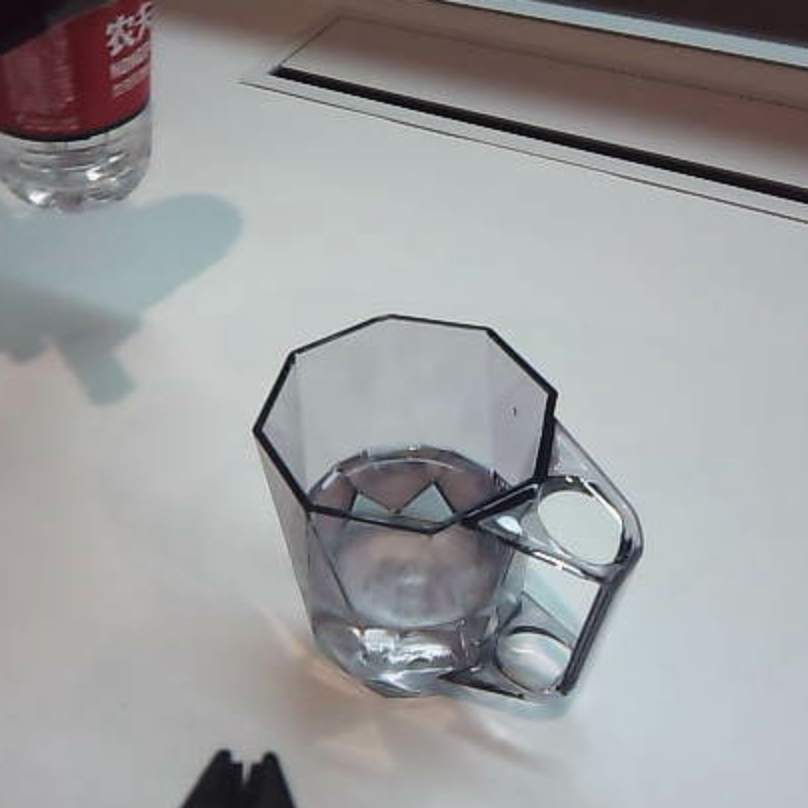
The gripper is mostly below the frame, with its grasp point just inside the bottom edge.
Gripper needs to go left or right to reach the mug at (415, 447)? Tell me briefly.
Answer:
The mug at (415, 447) is positioned to the gripper's right.
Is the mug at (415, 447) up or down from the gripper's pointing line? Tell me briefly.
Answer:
Shift down.
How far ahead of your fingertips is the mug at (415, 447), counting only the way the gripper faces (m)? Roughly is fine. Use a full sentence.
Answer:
The fingertips would draw level with the mug at (415, 447) after a forward move of 0.19 meters.
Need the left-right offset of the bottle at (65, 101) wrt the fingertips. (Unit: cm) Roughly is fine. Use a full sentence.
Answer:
Laterally, the bottle at (65, 101) lies away from the gripper tips by 9 centimeters left.
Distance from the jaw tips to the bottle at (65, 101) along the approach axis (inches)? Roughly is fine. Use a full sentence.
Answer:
Depth-wise, along the approach, the bottle at (65, 101) lies in front of the fingers by 11 inches.
